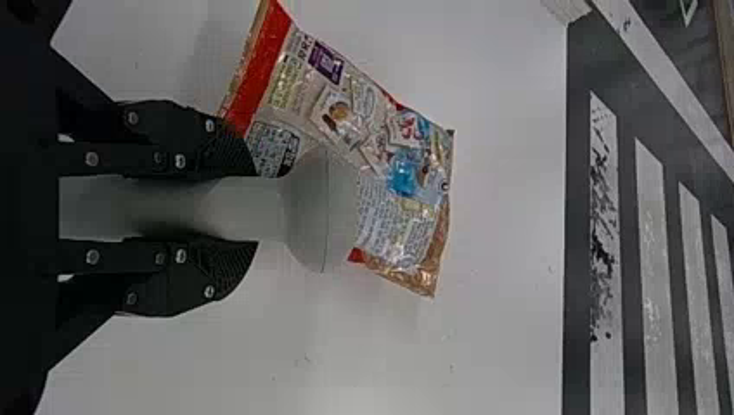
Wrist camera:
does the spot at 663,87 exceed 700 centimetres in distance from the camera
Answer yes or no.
no
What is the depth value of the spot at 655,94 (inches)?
134.5 inches
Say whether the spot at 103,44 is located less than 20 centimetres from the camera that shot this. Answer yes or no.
no
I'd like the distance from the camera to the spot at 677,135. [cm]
364.3 centimetres
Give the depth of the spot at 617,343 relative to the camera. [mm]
2232 millimetres
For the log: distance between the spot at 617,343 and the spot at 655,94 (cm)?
246.8 centimetres
